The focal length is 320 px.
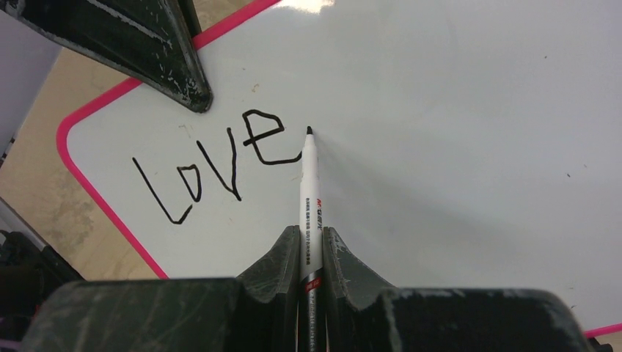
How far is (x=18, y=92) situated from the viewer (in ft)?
1.790

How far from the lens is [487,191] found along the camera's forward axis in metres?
0.171

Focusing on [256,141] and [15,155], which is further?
[15,155]

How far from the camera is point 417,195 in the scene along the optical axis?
0.177 m

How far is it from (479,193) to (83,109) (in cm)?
22.4

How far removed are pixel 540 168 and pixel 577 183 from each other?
0.022m

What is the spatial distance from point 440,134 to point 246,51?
4.12 inches

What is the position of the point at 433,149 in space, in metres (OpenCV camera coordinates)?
(0.060, -0.016, 0.165)

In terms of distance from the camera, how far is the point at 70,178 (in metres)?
0.456

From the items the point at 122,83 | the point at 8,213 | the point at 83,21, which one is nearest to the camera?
the point at 83,21

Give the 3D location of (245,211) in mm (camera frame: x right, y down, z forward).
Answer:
(-44, 19, 194)

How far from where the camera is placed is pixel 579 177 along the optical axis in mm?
162

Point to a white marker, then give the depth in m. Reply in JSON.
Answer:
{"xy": [308, 191], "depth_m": 0.148}

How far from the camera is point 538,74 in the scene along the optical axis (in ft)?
0.475

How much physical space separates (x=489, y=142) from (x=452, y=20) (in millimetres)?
62

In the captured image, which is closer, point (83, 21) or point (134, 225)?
point (83, 21)

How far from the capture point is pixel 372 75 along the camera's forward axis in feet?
0.502

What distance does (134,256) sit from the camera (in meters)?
0.391
